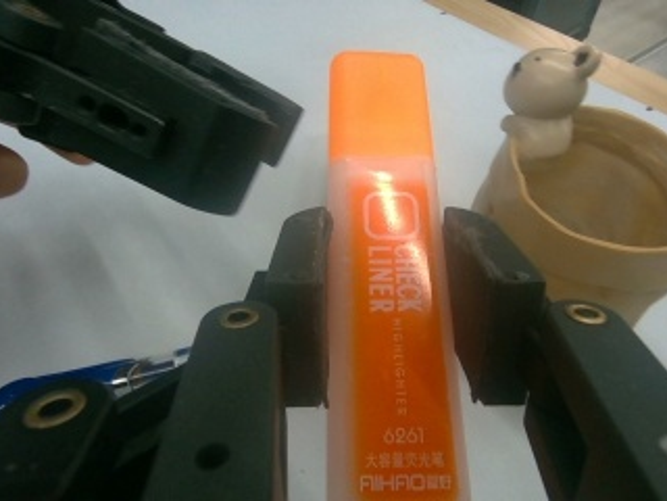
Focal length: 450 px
- Report the point-to-point distance between the spot at pixel 478,332 and the orange highlighter located at 382,259.
A) 1.2 centimetres
B) 2.2 centimetres
C) 4.3 centimetres
D) 0.6 centimetres
- B
- Say whether the spot at pixel 303,84 sits closer to the lens than the orange highlighter located at 382,259 does.
A) No
B) Yes
- A
- Which is closer to the camera if you compare the spot at pixel 480,385 and the spot at pixel 126,226?
A) the spot at pixel 480,385
B) the spot at pixel 126,226
- A
- Give an estimate of the distance between the spot at pixel 65,259 and the spot at pixel 303,84.
A) 9.9 centimetres
B) 38.1 centimetres
C) 19.5 centimetres
- C
- What's the depth to the spot at pixel 394,218?
A) 9.0 centimetres
B) 4.5 centimetres
- A
- What's the distance to the spot at pixel 65,259 from the camera position?
A) 9.1 centimetres
B) 21.8 centimetres
C) 14.1 centimetres
D) 33.6 centimetres
- B
